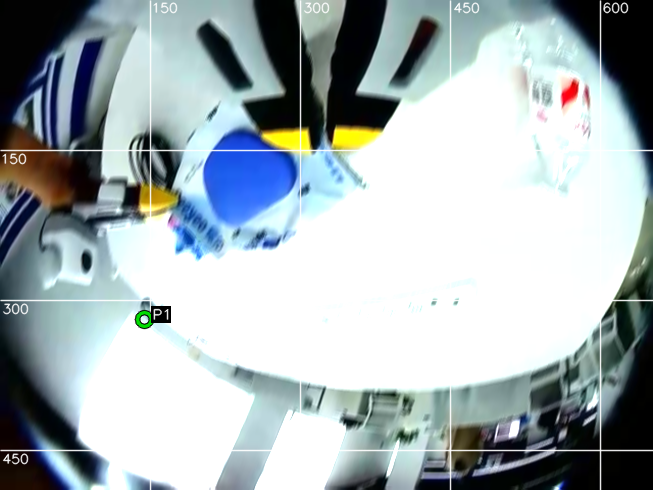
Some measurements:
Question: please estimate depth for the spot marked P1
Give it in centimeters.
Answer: 148.5cm

